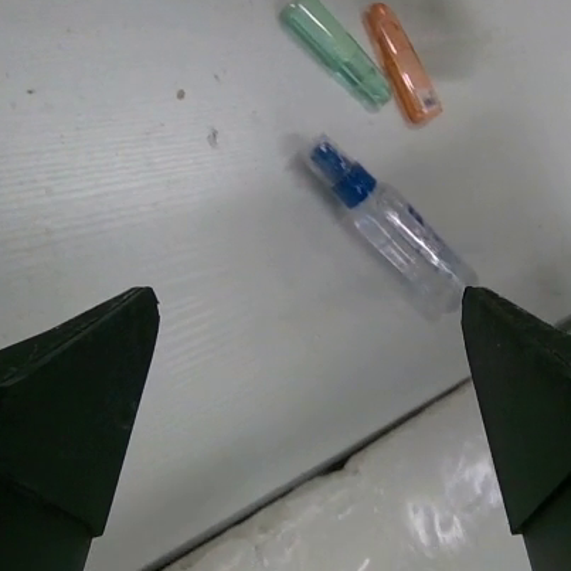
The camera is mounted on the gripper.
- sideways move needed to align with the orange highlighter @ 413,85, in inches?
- Right 2.5 inches.
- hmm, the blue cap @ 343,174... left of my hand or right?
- Right.
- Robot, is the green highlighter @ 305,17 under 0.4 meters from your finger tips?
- Yes.
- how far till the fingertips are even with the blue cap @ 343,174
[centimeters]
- 14.2 centimeters.
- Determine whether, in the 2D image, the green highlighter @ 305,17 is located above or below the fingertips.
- Above.
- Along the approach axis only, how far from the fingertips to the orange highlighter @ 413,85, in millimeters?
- 227 millimeters.
